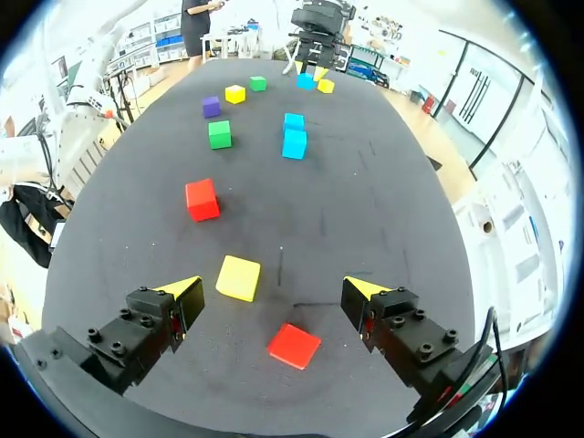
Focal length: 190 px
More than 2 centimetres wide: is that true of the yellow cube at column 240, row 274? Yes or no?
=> yes
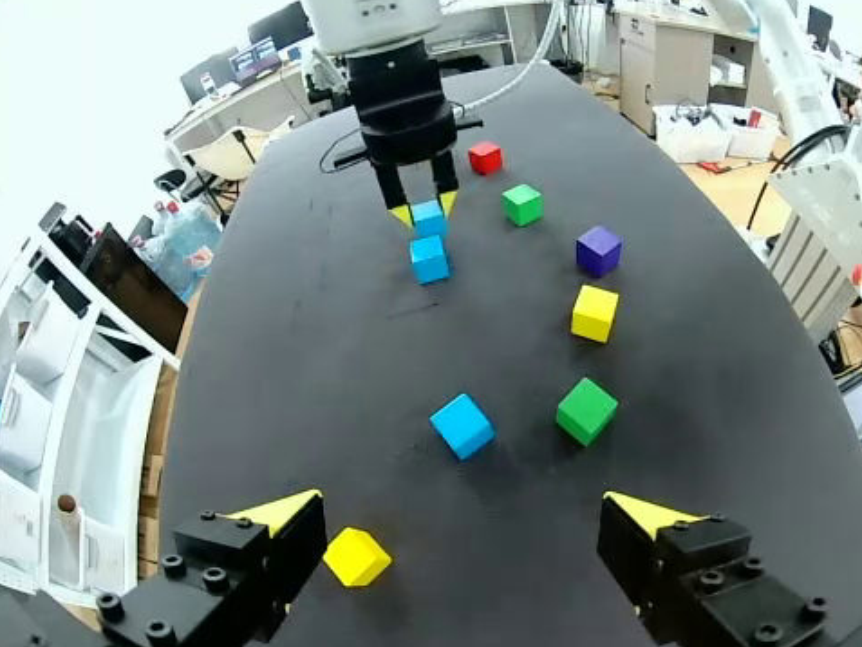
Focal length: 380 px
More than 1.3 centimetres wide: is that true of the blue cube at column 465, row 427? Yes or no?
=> yes
